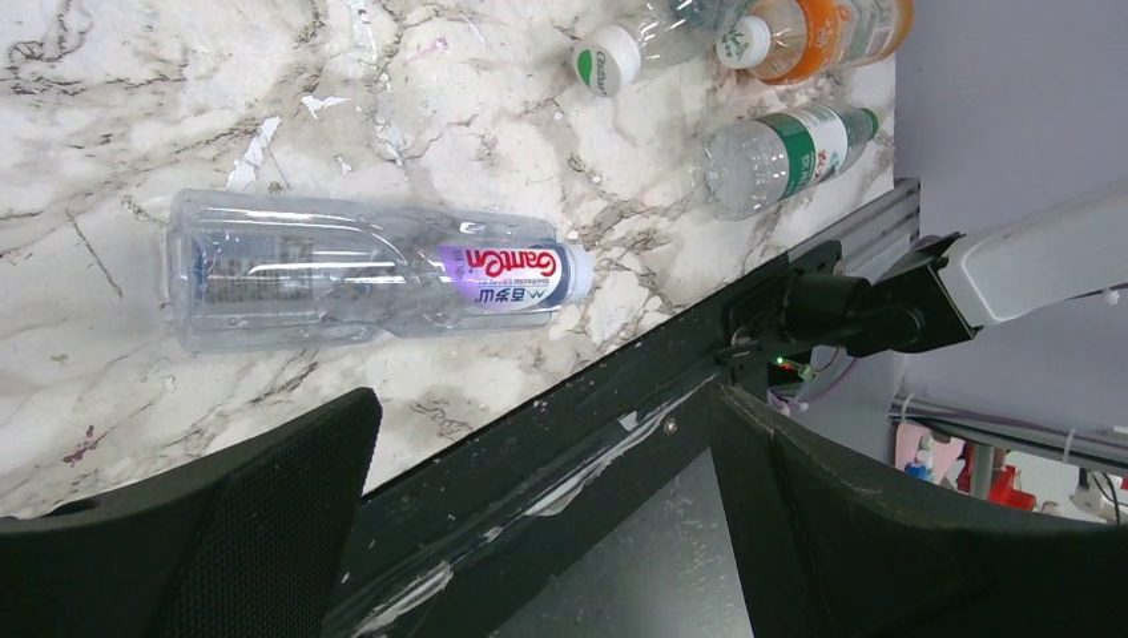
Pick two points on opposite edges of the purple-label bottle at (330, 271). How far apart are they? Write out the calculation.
Physical span: about 17.9 cm
Edge pixels: (166, 271), (592, 271)
Apparent span = 592 - 166 = 426 px
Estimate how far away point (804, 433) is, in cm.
10.7
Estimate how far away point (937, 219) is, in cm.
69.2
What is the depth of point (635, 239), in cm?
38.1
